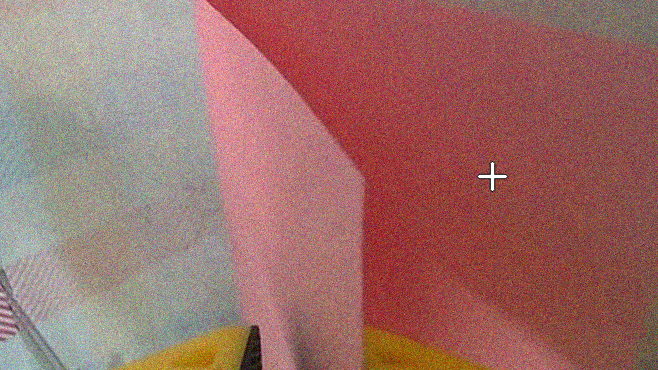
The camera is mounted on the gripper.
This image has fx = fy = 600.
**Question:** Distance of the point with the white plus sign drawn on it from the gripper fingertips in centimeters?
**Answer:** 4.1 cm

